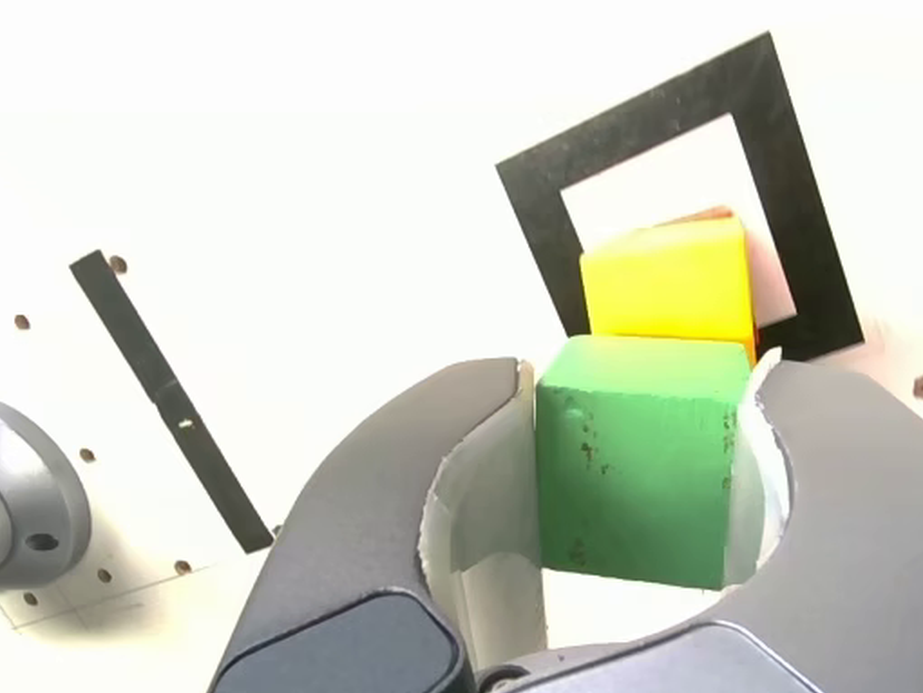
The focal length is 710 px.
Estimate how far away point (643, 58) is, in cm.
22.7
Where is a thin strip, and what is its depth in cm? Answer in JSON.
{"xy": [165, 397], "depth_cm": 31.7}
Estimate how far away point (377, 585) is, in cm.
7.5
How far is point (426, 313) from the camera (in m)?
0.28
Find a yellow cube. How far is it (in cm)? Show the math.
Pixel: (672, 284)
Endpoints: (586, 299), (750, 285)
Apparent size = √((750 - 586)² + (299 - 285)²) = 165 px
Actual size ≈ 4.0 cm
Distance from the camera = focal length · actual size / apparent size = 710 · 4.0 / 165 = 17.2 cm
